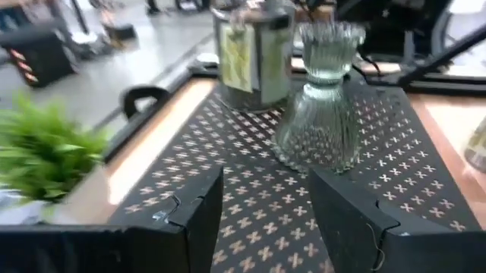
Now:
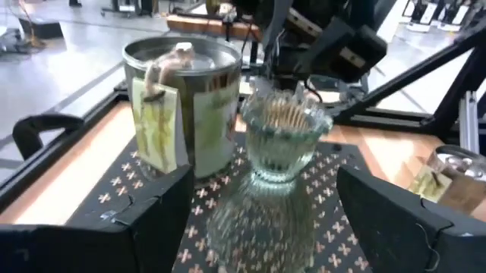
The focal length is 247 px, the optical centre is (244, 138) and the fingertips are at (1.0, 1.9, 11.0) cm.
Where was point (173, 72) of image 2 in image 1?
[249, 17]
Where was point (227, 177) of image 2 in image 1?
[285, 107]
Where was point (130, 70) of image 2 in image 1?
[218, 22]
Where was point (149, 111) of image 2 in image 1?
[233, 45]
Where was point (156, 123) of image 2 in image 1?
[237, 54]
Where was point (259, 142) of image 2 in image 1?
[310, 53]
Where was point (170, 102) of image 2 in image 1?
[247, 38]
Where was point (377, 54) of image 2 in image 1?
[439, 2]
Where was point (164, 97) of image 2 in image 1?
[243, 35]
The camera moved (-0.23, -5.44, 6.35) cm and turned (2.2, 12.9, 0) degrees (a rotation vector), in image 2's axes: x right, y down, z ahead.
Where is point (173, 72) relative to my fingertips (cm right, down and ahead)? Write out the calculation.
Same point in image 1: (249, 17)
Lens distortion: small
Corrected for the turn = (249, 17) rotated by (-2.2, -12.9, 0) degrees = (193, 26)
Shift in y = 26 - 72 = -46 px
Pixels from centre = 26 - 138 = -112 px
Depth = (focal length * move down - pixels from centre * move ahead) / shift = (247 * (-5.44) - (-112) * 6.35) / (-46) = (-1343.68 - (-711.2)) / (-46) = -632.48 / (-46) = 13.7 cm
Right of the camera = (x - centre x) * depth / focal length = (173 - 244) * 13.7 / 247 = -3.9 cm
Down from the camera = (y - centre y) * depth / focal length = (72 - 138) * 13.7 / 247 = -3.7 cm
Offset = (right, down, depth) - fingertips = (-3.9, -3.7, 13.7) - (1.0, 1.9, 11.0) = (-4.9, -5.6, 2.7) cm
Is that point where the fingertips would close? no
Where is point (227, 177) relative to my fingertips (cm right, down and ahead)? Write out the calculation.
Same point in image 1: (285, 107)
Lens distortion: small
Corrected for the turn = (285, 107) rotated by (-2.2, -12.9, 0) degrees = (229, 117)
Shift in y = 117 - 177 = -60 px
Pixels from centre = 117 - 138 = -21 px
Depth = (focal length * move down - pixels from centre * move ahead) / shift = (247 * (-5.44) - (-21) * 6.35) / (-60) = (-1343.68 - (-133.35)) / (-60) = -1210.33 / (-60) = 20.2 cm
Right of the camera = (x - centre x) * depth / focal length = (227 - 244) * 20.2 / 247 = -1.4 cm
Down from the camera = (y - centre y) * depth / focal length = (177 - 138) * 20.2 / 247 = 3.2 cm
Offset = (right, down, depth) - fingertips = (-1.4, 3.2, 20.2) - (1.0, 1.9, 11.0) = (-2.4, 1.3, 9.2) cm
Is that point where the fingertips would close? no
